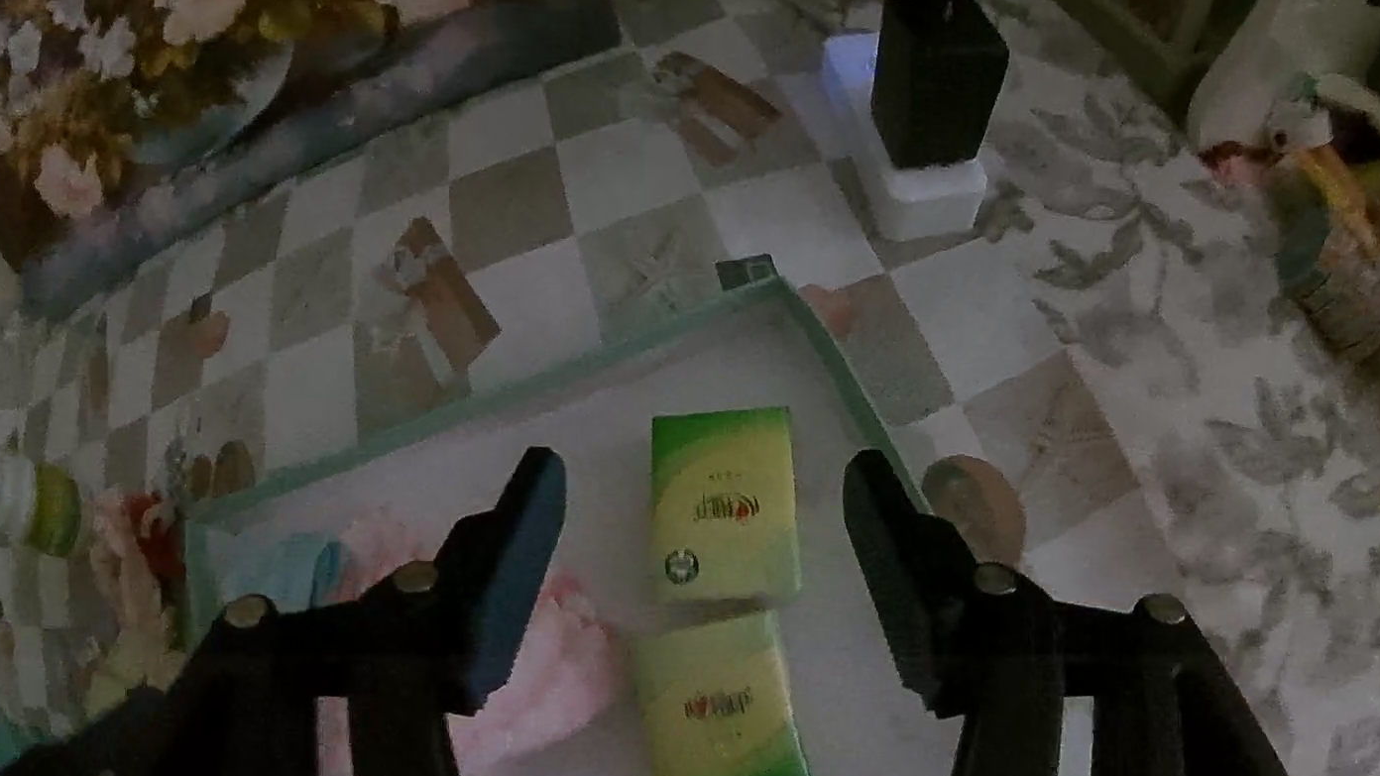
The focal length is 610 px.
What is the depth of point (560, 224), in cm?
27.9
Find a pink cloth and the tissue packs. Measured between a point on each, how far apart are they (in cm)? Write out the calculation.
Pink cloth: at (550, 650), depth ≈ 17.9 cm
Tissue packs: at (727, 513), depth ≈ 18.2 cm
Difference in the image plane ≈ 7.9 cm
Depth difference = 18.2 - 17.9 = 0.3 cm
Distance = √(difference in the image plane² + depth difference²) = √(7.9² + 0.3²) = 7.9 cm
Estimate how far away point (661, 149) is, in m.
0.297
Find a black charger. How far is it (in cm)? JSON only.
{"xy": [936, 76], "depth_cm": 20.0}
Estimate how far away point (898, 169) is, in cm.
24.4
